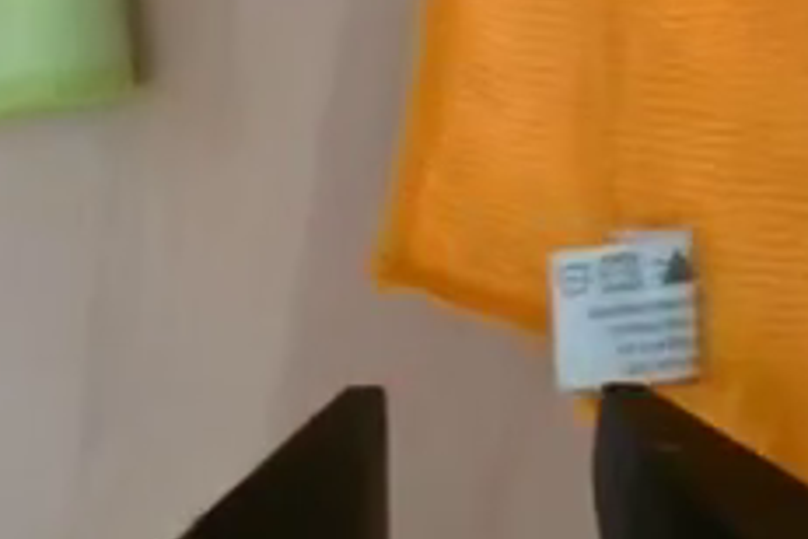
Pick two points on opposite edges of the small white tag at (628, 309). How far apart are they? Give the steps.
Physical span ~ 2.1 cm
Edges: (555, 314), (695, 306)
Span in the image = sqrt((695 - 555)**2 + (314 - 306)**2) = 140 px
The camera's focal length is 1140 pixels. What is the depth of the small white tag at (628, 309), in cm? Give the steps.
Distance = focal length * physical span / span in the image = 1140 * 2.1 / 140 = 17.1 cm
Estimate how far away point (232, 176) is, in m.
0.210
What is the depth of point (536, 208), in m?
0.175
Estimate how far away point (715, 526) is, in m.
0.076
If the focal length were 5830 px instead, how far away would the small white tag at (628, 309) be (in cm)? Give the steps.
Distance = focal length * physical span / span in the image = 5830 * 2.1 / 140 = 87.5 cm
